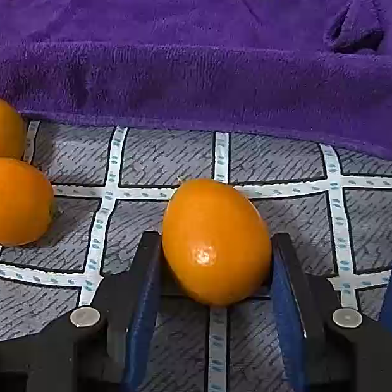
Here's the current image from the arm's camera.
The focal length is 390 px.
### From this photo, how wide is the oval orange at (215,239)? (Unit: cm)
3.0 cm

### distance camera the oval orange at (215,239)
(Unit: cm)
10.2 cm

